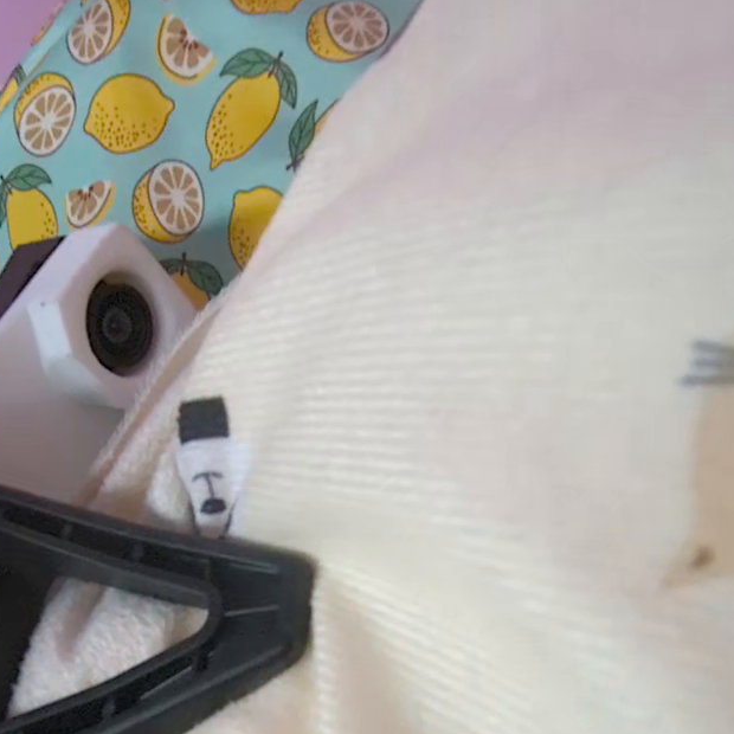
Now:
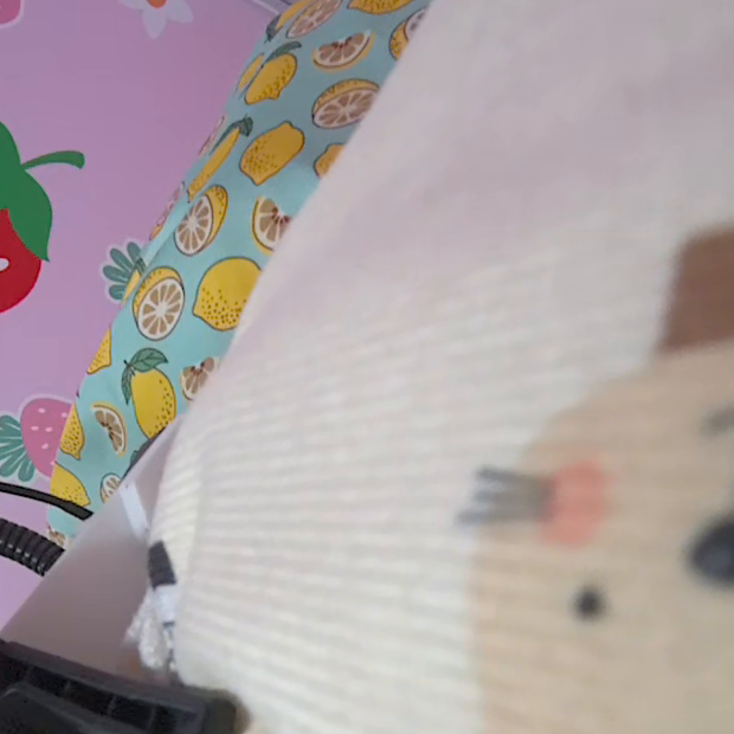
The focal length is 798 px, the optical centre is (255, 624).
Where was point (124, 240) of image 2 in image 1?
out of view
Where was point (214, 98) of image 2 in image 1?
out of view
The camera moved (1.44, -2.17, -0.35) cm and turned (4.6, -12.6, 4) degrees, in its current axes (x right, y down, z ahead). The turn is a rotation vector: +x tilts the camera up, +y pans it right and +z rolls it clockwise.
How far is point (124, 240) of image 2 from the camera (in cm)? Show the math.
Same point in image 1: out of view, so can't triangulate
Depth ~ 69.2 cm
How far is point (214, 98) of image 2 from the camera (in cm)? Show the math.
Same point in image 1: out of view, so can't triangulate
Depth ~ 69.6 cm
